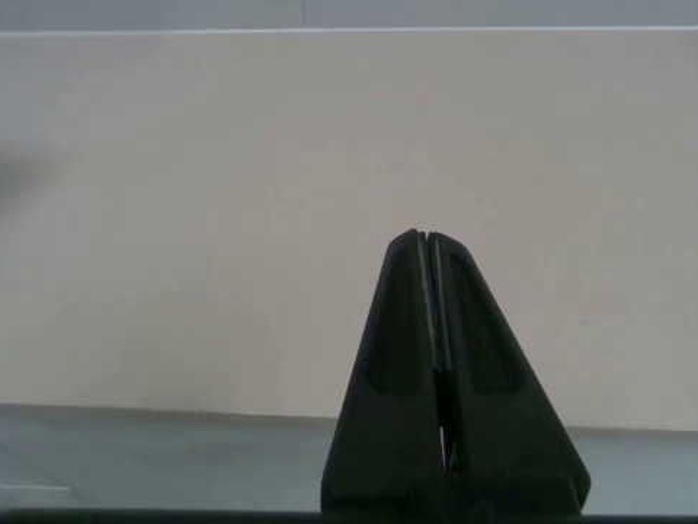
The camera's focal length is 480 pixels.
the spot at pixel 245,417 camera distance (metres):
0.327
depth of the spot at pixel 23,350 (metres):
0.379
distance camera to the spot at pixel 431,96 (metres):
0.574
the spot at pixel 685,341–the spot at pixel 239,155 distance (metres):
0.440
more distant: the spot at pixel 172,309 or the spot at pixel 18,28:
spot at pixel 18,28
